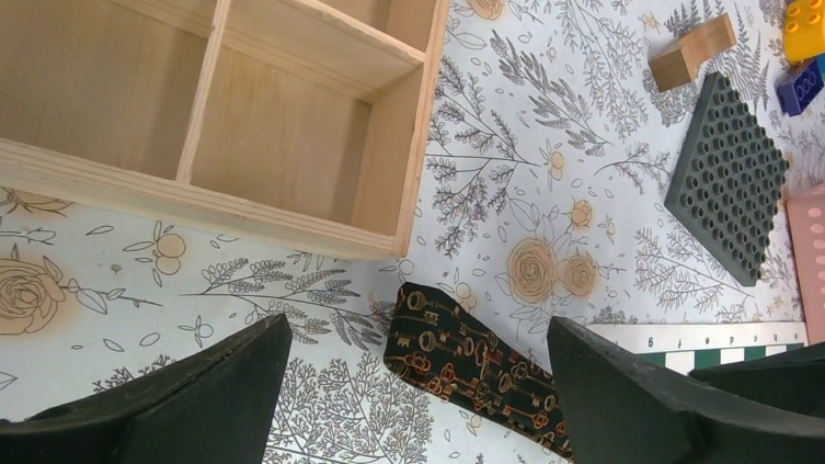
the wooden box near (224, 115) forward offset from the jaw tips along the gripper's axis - 0.092 m
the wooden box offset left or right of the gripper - left: 0.080 m
